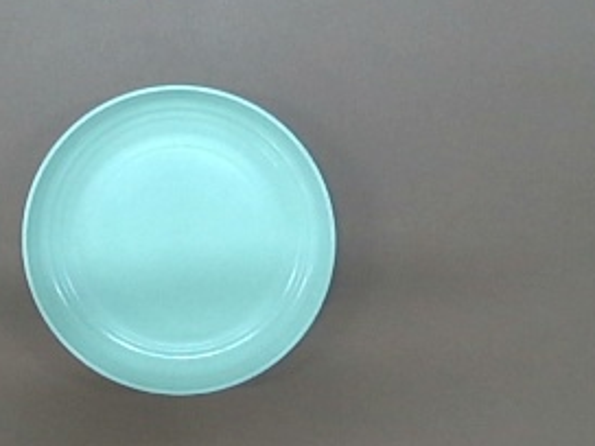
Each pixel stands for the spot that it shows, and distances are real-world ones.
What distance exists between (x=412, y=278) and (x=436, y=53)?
5.75 inches

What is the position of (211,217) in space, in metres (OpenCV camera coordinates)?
(-0.057, -0.003, 0.547)

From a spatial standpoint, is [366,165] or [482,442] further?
[482,442]

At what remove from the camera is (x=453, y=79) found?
55.9 cm

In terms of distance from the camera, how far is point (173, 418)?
56.9cm

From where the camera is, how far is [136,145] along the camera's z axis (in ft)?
1.75

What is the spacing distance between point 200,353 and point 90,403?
8.5 centimetres

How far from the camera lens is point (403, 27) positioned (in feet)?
1.80

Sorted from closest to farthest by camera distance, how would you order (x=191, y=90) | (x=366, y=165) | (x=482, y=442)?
(x=191, y=90) < (x=366, y=165) < (x=482, y=442)

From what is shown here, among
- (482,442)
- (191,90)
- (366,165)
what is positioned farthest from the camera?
(482,442)

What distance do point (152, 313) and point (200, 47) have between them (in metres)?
0.17

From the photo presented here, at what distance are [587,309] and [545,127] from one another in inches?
4.91

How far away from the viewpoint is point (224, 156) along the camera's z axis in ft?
1.78

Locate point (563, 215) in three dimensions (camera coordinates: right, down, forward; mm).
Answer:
(170, -5, 580)

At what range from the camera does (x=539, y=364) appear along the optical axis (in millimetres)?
593

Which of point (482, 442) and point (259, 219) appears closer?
point (259, 219)

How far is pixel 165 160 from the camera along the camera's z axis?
0.54m

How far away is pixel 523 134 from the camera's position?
0.57 m

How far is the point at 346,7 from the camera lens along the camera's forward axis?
544 millimetres

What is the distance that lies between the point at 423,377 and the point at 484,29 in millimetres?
230

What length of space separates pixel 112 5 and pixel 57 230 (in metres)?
0.15

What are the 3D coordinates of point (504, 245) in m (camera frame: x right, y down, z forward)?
(0.133, 0.015, 0.579)
